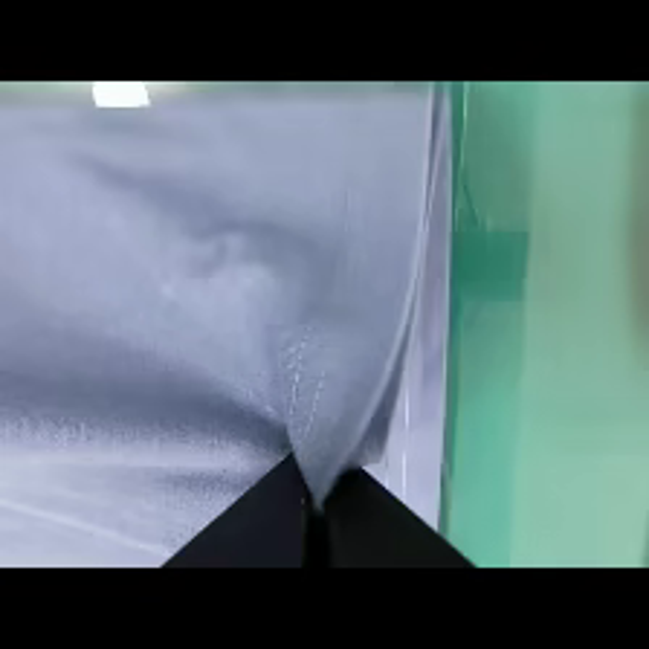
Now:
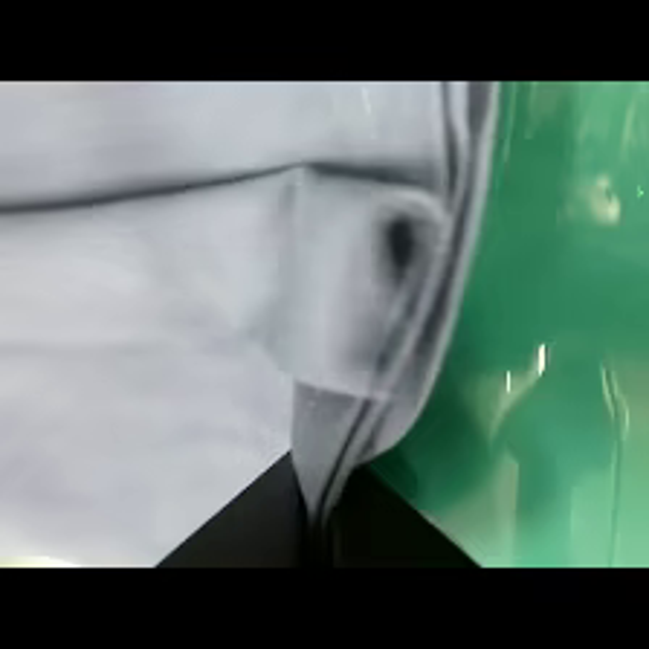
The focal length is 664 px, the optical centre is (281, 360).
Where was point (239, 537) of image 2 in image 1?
on the gripper
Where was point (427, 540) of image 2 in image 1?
on the gripper
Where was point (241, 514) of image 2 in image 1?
on the gripper
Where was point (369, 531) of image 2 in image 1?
on the gripper
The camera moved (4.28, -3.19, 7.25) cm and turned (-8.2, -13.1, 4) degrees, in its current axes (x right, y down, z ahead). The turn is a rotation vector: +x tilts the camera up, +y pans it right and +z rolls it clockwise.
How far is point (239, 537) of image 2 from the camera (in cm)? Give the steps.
Same point in image 1: it moves with the camera, so can't triangulate
Depth ≈ 11.4 cm
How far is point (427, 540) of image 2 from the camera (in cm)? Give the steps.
Same point in image 1: it moves with the camera, so can't triangulate
Depth ≈ 11.2 cm
